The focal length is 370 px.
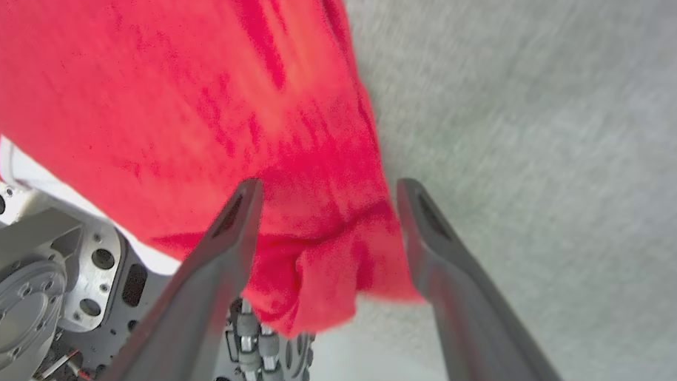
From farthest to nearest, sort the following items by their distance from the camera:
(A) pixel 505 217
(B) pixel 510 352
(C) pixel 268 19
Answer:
(A) pixel 505 217 > (C) pixel 268 19 > (B) pixel 510 352

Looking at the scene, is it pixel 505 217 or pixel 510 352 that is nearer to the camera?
pixel 510 352

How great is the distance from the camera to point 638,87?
100 mm

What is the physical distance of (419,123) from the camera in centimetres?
11.0

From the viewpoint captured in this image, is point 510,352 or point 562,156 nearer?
point 510,352

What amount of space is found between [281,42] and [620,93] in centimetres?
9.7

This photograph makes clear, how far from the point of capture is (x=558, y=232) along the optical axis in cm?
12.2

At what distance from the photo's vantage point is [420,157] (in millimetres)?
115

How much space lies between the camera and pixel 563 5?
0.306ft

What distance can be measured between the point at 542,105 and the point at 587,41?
2.0 cm

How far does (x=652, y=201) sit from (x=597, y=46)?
5.3 centimetres

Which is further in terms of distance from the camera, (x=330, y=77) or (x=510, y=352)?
(x=330, y=77)

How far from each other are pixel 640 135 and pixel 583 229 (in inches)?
1.31

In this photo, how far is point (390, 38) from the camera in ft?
0.332

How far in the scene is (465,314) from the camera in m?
0.072

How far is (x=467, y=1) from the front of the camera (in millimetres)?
95

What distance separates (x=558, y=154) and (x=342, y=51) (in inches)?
2.85

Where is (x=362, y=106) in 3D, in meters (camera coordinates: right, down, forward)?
(0.007, -0.025, 0.108)

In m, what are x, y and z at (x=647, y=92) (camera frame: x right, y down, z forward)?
(0.087, -0.027, 0.100)

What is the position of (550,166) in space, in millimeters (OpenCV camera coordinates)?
(65, -7, 113)

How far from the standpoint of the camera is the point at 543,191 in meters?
0.116

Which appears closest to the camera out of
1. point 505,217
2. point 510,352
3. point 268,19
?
point 510,352

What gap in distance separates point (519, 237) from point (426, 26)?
0.248 ft
